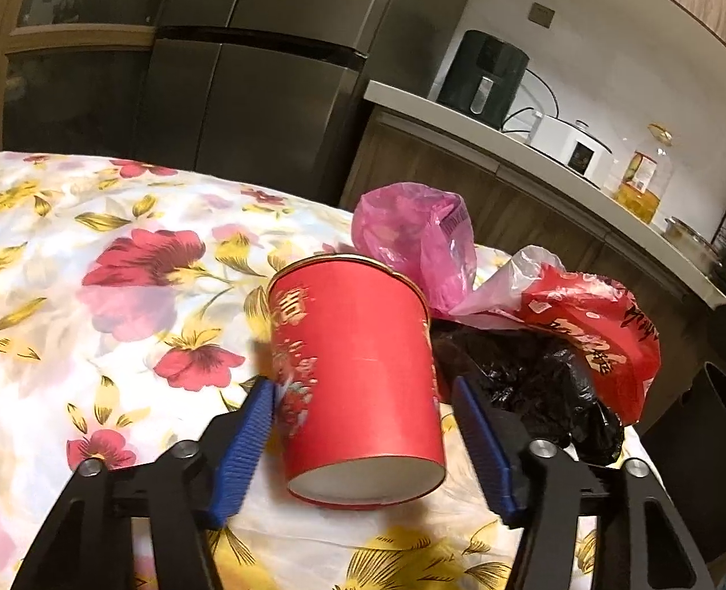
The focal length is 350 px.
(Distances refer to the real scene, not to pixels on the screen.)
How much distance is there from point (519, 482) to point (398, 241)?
0.162m

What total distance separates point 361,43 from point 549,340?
0.674 meters

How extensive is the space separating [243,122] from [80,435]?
0.789 meters

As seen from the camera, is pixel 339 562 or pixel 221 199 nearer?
pixel 339 562

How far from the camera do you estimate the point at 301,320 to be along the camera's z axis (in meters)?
0.120

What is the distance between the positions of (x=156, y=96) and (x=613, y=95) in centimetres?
153.0

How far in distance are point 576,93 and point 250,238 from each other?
1.281 metres

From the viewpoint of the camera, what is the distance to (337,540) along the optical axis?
0.328ft

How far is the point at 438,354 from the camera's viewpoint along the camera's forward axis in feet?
0.619

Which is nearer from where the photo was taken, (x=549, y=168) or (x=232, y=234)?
(x=232, y=234)

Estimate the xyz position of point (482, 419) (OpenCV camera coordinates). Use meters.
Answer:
(0.033, 0.035, 0.089)

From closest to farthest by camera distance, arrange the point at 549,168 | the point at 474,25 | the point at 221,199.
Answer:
the point at 221,199, the point at 549,168, the point at 474,25

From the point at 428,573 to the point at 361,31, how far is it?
763 millimetres

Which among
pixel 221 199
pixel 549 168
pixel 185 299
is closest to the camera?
pixel 185 299

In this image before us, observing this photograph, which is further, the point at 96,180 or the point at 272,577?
the point at 96,180

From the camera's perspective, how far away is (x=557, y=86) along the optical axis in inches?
36.81

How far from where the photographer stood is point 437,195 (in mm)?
200

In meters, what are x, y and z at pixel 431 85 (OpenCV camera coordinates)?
(0.246, -0.761, 1.082)

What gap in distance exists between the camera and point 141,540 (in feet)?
0.239

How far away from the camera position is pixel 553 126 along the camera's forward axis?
2.598 feet

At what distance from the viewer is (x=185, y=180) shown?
288 millimetres

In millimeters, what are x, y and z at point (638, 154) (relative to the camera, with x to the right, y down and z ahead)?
(875, -447, 779)

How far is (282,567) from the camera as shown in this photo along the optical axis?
0.085 m
